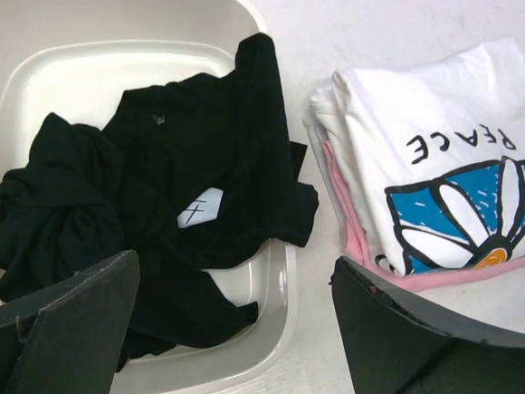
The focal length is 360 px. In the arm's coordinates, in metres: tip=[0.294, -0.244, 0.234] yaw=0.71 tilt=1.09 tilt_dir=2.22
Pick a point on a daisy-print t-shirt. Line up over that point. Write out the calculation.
Daisy-print t-shirt: at (442, 131)
Where the gripper would land: (219, 281)
Offset right in the image ~ 0.210 m
Offset up in the image ~ 0.145 m
Image right, in the arm's axes = (cos(yaw), sin(yaw)) = (cos(0.71), sin(0.71)) = (0.758, 0.652)
Image up, in the arm's axes = (-sin(yaw), cos(yaw)) = (-0.652, 0.758)
Move = offset right * image right + offset up * image up = 0.210 * (0.758, 0.652) + 0.145 * (-0.652, 0.758) = (0.065, 0.247) m
New position = tip + move = (0.294, -0.244) + (0.065, 0.247) = (0.359, 0.003) m
Length of the move = sqrt(0.065**2 + 0.247**2) = 0.255 m
Lined up to begin with (within 0.02 m)? 0.255 >= 0.02, so no
